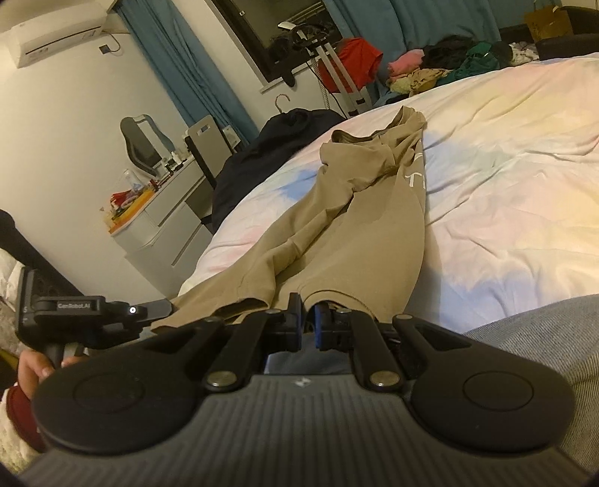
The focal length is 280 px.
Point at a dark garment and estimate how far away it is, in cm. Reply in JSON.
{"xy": [270, 150], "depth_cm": 84.0}
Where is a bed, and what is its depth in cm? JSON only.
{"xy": [505, 210], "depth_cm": 30.4}
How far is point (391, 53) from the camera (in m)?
1.375
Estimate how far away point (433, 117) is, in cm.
57.0
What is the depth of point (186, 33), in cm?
162.1
